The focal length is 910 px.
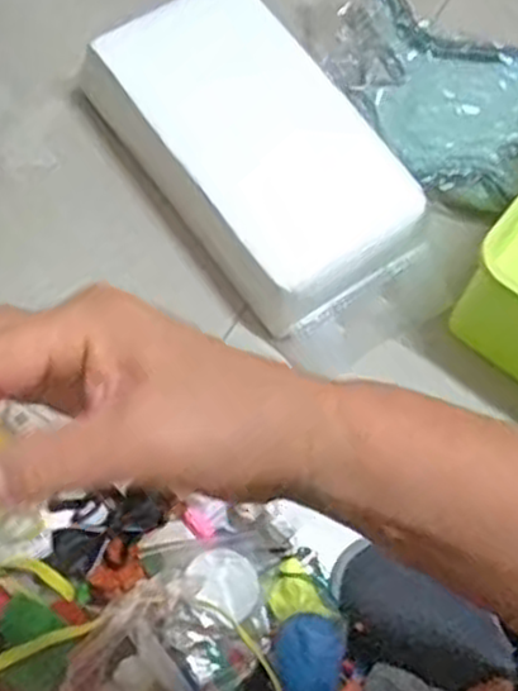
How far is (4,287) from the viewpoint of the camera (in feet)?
2.692

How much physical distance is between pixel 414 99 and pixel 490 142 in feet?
0.273

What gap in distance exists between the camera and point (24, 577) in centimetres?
69.5

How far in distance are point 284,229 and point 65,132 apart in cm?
25.7

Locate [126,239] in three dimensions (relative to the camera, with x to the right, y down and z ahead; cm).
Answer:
(-12.3, -9.7, 84.2)

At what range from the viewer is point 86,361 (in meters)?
0.278

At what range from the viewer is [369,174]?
0.813 m

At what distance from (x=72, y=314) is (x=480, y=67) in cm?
76.1

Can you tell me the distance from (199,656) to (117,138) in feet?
1.629

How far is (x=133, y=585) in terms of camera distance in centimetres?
69.4

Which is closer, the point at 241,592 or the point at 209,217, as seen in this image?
the point at 241,592

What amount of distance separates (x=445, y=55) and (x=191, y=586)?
22.90 inches

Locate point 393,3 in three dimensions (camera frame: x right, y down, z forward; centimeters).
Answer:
(13.0, -33.5, 93.5)

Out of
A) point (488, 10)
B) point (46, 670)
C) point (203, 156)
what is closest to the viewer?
point (46, 670)

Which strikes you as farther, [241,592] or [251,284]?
[251,284]

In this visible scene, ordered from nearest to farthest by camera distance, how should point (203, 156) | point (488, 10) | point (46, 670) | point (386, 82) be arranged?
point (46, 670) < point (203, 156) < point (386, 82) < point (488, 10)

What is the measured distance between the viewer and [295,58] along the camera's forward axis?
33.11 inches

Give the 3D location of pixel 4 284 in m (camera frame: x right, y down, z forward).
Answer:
(-0.233, -0.056, 0.822)

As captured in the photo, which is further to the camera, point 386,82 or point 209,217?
point 386,82

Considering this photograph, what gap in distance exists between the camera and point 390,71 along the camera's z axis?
90.2cm

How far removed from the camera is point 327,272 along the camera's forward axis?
0.787 meters

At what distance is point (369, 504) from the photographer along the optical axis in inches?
11.61
